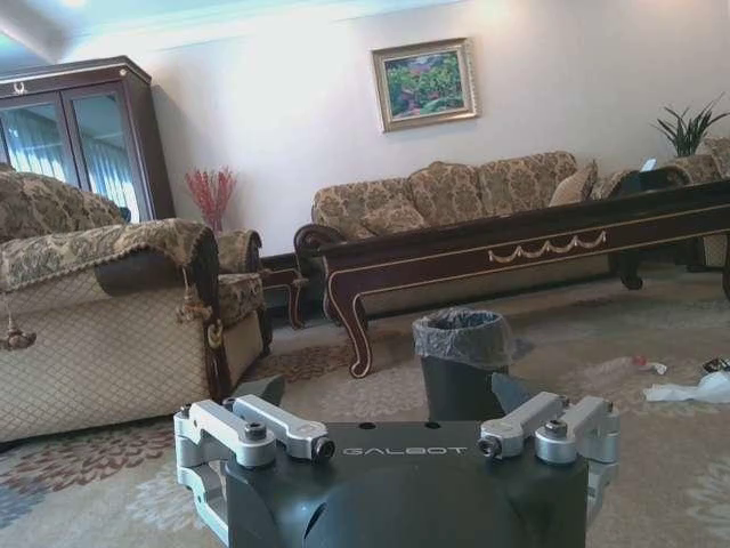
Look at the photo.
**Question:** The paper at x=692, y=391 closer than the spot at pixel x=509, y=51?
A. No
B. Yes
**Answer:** B.

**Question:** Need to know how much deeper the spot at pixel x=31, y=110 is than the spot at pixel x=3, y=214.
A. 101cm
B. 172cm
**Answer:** B.

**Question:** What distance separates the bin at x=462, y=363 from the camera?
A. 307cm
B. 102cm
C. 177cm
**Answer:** B.

